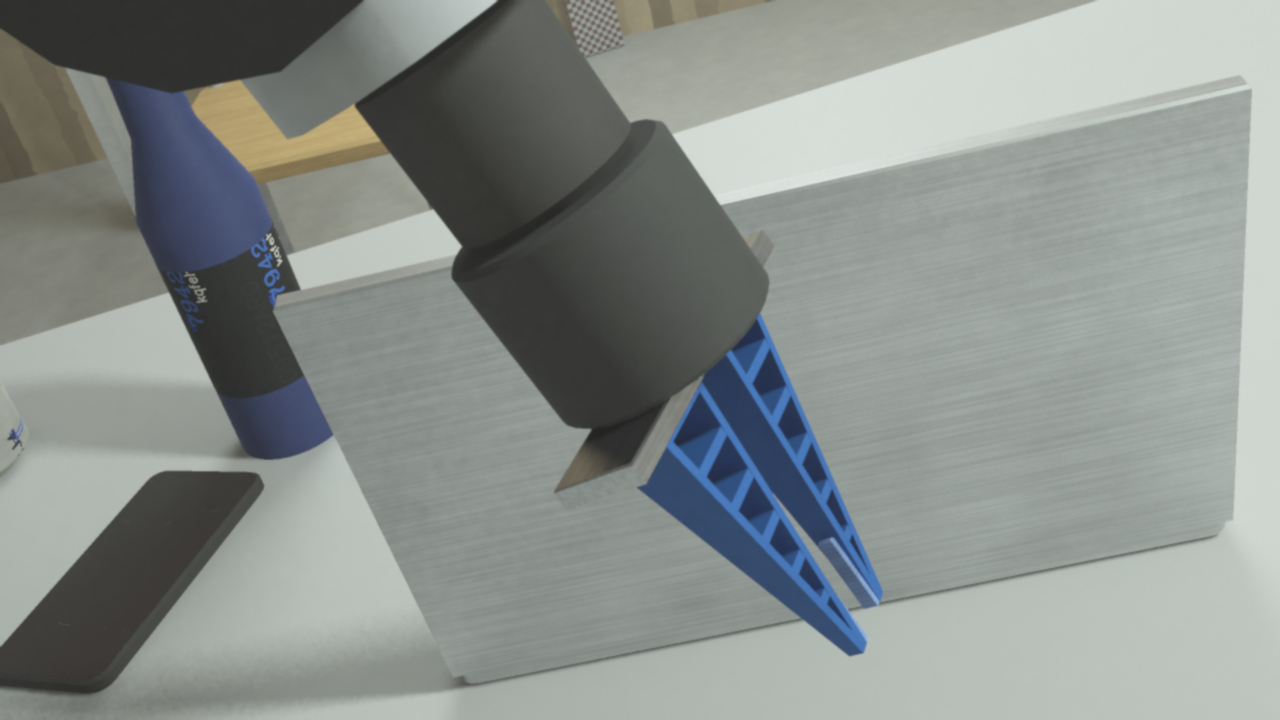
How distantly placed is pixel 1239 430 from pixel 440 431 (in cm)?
33.4

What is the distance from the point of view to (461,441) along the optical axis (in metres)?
0.498

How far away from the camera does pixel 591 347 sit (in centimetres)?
31.8

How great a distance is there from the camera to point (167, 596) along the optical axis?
0.667 meters

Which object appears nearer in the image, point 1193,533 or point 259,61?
point 259,61

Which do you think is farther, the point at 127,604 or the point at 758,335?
the point at 127,604

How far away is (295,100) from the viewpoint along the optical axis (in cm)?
29.6

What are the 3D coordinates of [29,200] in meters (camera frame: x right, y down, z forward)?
(-1.476, -0.386, 3.516)

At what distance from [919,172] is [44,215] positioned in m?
3.326

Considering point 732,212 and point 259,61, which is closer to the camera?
point 259,61

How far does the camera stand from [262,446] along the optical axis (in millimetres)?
754

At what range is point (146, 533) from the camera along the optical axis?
71.3 centimetres

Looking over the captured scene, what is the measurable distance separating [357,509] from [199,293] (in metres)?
0.129

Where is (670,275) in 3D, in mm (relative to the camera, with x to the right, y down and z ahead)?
(7, -18, 316)

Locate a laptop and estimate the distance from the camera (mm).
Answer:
(916, 357), 488 mm

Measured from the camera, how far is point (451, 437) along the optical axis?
497 millimetres

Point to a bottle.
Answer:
[220,269]

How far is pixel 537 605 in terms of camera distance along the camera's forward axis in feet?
1.813

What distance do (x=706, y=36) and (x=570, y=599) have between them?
2.949 meters
